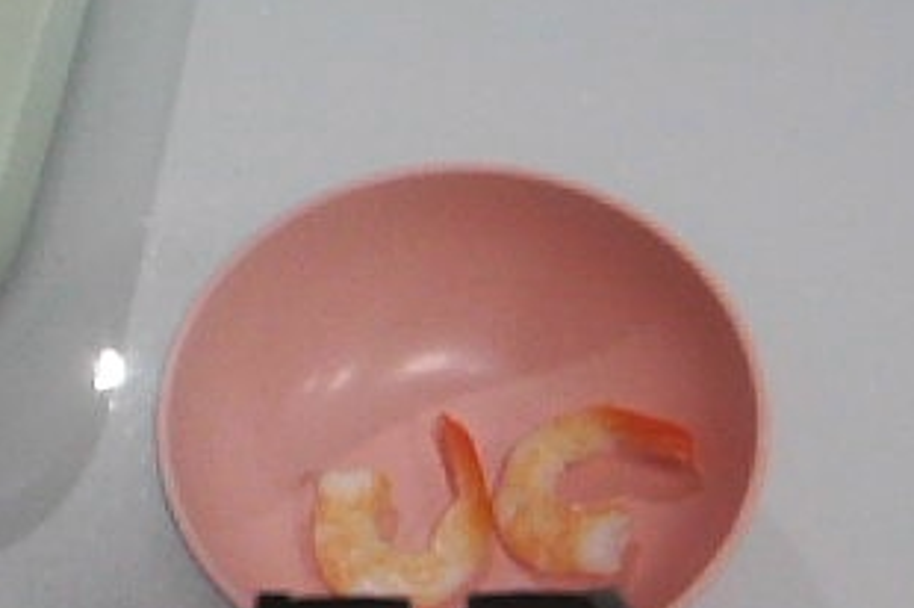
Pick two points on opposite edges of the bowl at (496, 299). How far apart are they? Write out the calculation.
Physical span ~ 13.6 cm
Opposite edges: (165, 379), (763, 405)
Apparent span = sqrt((763 - 165)**2 + (405 - 379)**2) = 599 px
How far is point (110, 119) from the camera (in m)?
0.452
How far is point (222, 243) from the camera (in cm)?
42.5
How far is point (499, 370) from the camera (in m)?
0.385
